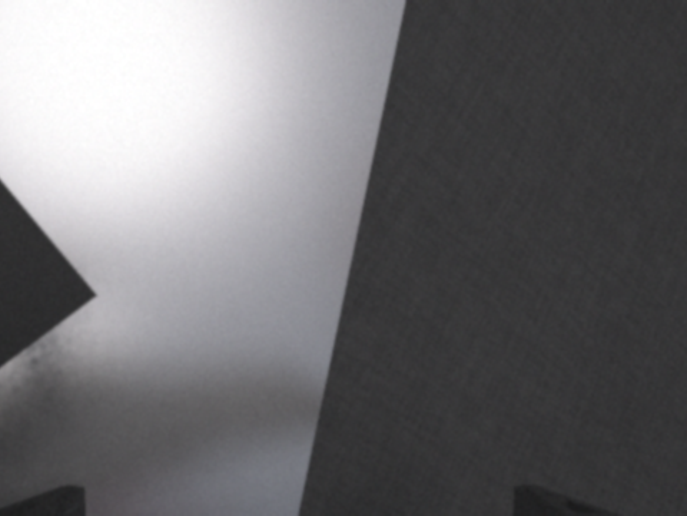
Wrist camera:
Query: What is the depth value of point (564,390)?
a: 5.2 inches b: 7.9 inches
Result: b
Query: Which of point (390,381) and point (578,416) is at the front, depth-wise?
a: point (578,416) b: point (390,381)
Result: b
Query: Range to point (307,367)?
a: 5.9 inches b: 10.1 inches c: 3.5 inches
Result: a
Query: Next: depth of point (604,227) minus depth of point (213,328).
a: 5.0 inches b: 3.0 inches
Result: b
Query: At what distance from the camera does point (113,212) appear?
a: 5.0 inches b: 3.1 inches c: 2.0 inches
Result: a
